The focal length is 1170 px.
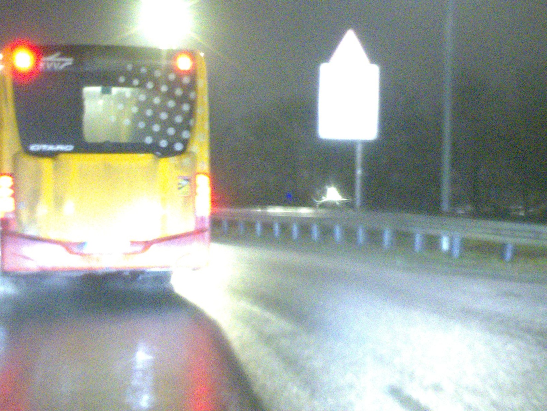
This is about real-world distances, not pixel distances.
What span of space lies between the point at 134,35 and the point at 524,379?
6431mm

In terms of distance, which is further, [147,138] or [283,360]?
[147,138]

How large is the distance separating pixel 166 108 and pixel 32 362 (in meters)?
3.24

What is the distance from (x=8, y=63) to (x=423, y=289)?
245 inches

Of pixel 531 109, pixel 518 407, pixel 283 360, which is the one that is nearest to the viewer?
pixel 518 407

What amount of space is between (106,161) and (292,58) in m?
12.6

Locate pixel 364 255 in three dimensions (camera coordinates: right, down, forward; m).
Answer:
(1.62, 0.89, 20.86)

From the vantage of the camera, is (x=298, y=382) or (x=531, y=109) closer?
(x=298, y=382)

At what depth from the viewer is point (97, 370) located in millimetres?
13336

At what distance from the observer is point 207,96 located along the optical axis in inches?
532

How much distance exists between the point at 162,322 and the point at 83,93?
278cm

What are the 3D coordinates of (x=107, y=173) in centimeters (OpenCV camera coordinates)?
(-188, -36, 1328)

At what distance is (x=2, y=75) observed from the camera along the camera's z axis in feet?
43.3

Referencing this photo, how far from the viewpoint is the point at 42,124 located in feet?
43.3

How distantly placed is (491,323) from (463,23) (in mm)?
11155

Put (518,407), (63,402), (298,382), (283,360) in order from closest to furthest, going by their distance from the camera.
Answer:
(518,407), (298,382), (283,360), (63,402)

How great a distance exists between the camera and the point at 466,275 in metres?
17.6

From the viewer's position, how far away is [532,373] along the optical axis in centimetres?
920

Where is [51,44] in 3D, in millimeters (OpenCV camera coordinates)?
(-2500, -1802, 13158)

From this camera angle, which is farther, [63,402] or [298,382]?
[63,402]

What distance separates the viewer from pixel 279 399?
8.06 meters

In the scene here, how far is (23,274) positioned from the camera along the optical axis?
1316cm

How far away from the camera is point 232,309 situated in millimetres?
13504
